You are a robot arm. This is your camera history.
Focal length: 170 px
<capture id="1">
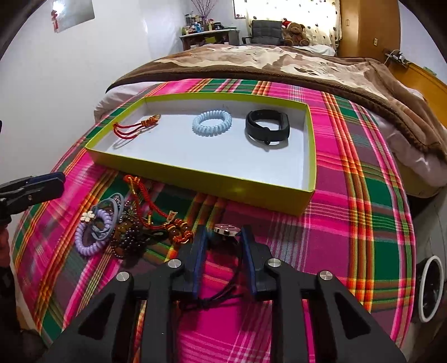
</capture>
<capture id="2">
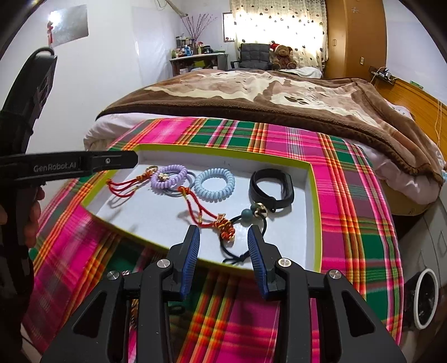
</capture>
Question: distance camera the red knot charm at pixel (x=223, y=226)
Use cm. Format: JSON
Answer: {"result_cm": 17.0}

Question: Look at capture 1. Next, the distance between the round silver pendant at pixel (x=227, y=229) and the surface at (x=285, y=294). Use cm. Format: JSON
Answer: {"result_cm": 6.5}

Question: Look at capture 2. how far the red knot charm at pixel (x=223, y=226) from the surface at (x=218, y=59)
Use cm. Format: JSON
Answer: {"result_cm": 238.3}

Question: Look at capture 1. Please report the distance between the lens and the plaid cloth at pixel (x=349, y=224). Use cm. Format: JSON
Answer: {"result_cm": 11.8}

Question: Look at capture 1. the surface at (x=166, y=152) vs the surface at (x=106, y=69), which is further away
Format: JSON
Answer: {"result": "surface at (x=106, y=69)"}

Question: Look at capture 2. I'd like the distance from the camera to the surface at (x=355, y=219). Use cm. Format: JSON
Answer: {"result_cm": 17.1}

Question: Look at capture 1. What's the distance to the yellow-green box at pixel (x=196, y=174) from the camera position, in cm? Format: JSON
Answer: {"result_cm": 12.9}

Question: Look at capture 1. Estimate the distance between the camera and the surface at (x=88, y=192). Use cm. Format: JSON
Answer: {"result_cm": 17.1}

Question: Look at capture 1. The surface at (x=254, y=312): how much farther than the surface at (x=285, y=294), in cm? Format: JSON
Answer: {"result_cm": 3.4}

